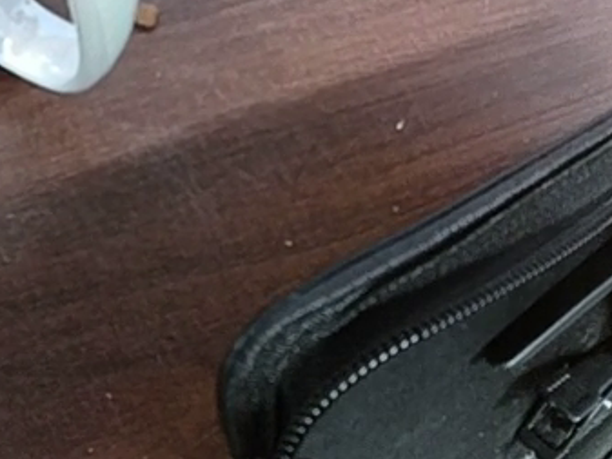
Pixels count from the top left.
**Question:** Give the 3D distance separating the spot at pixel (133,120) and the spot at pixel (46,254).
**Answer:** roughly 1.8 inches

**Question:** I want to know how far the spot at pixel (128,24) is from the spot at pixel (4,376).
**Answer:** Best guess: 3.8 inches.

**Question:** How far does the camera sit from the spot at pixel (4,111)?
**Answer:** Close to 6.3 inches.

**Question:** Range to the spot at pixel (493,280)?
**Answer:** Looks like 4.0 inches.

